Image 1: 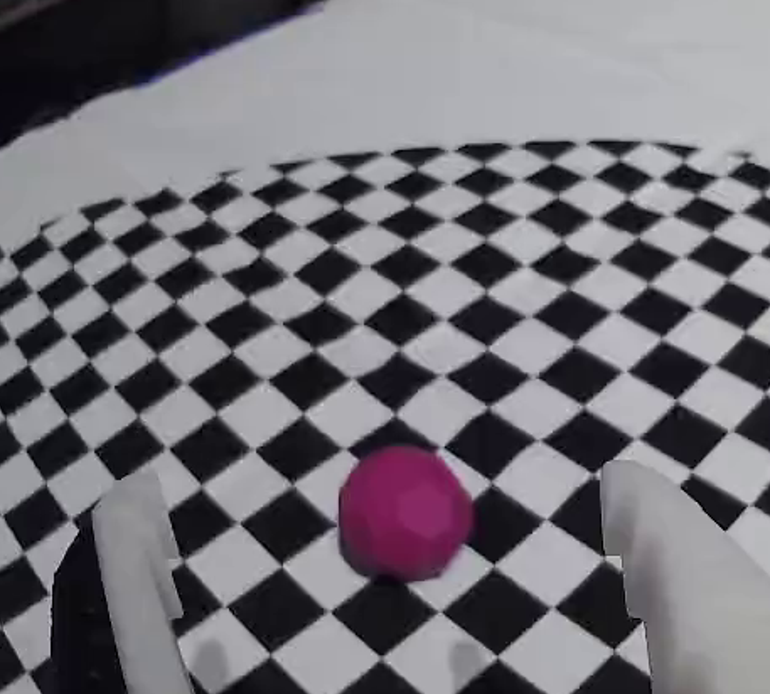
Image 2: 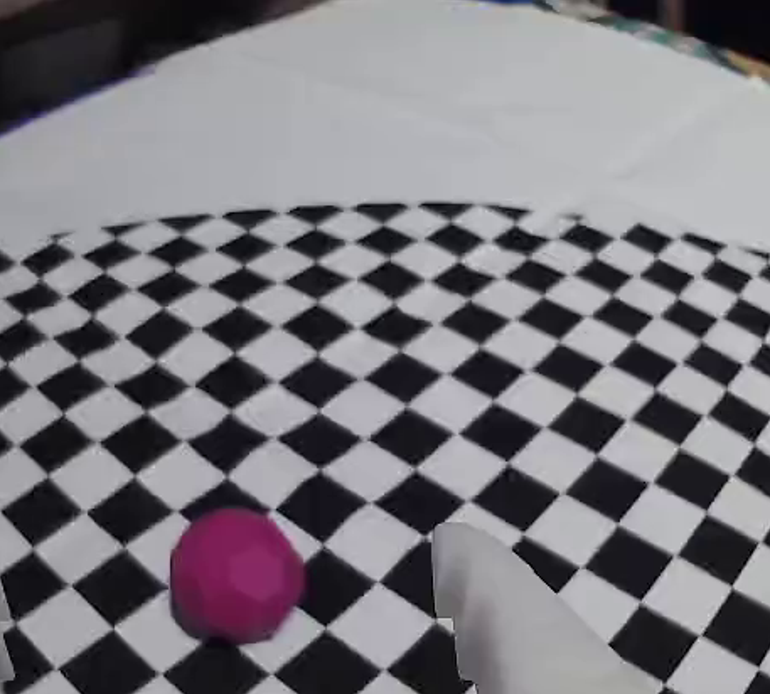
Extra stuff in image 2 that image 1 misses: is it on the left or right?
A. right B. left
A. right
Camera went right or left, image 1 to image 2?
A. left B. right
B. right
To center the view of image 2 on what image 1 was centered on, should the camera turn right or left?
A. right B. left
B. left
